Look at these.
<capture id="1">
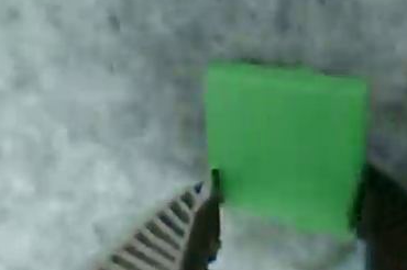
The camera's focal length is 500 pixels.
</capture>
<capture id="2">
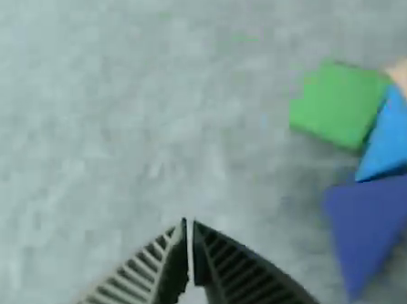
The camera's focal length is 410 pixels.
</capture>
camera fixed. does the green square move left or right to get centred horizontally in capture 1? Left
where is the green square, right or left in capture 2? Right
